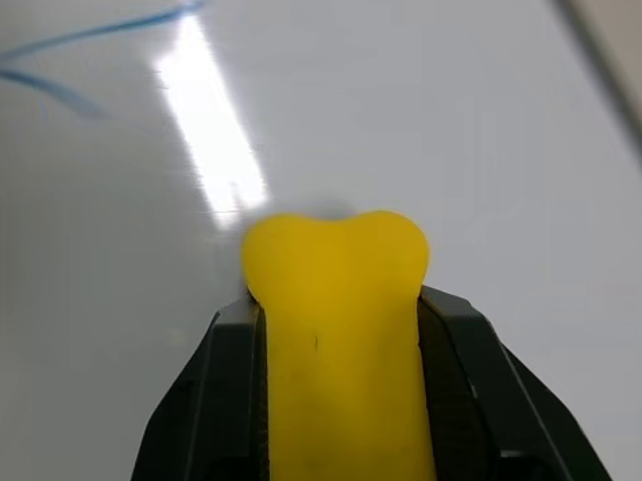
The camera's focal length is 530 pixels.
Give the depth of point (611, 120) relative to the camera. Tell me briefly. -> 151 mm.
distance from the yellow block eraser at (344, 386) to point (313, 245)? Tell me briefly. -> Around 25 mm, point to point.
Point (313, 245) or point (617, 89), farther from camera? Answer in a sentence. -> I think point (617, 89).
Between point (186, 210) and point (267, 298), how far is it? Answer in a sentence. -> That's roughly 48 mm.
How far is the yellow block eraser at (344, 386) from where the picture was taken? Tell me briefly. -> Roughly 82 mm from the viewpoint.
